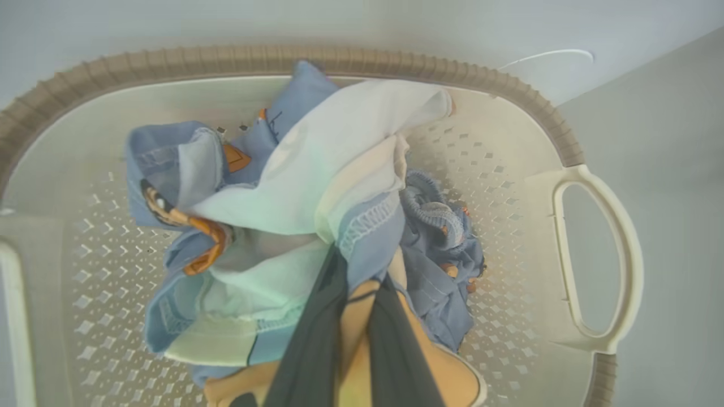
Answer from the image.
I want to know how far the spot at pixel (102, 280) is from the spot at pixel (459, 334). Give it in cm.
23.6 cm.
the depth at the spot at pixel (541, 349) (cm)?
18.2 cm.
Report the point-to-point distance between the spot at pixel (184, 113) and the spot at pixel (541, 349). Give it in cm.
25.4 cm.
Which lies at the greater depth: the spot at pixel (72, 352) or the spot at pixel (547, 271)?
The spot at pixel (547, 271).
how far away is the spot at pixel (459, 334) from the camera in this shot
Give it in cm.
21.5 cm.
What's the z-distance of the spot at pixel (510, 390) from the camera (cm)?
18.6 cm.
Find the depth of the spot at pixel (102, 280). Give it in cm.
15.2 cm.
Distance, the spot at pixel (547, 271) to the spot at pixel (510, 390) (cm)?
8.5 cm.
